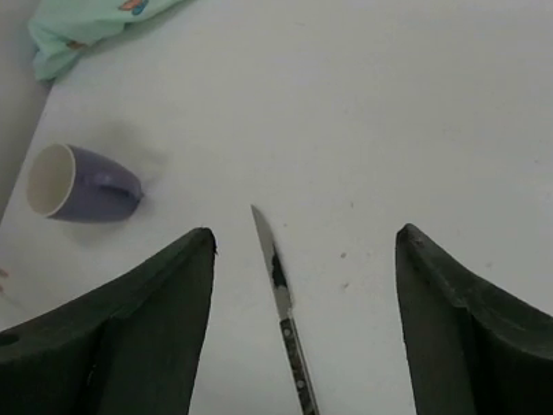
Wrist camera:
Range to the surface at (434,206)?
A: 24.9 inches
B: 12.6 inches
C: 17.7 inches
C

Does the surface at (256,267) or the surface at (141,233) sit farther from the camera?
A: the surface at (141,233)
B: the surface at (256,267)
A

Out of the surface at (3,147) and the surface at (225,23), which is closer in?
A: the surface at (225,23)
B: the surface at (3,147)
A

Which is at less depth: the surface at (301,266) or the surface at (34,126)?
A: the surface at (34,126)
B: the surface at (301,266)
B

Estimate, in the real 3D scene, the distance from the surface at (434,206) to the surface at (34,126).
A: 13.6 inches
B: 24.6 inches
B

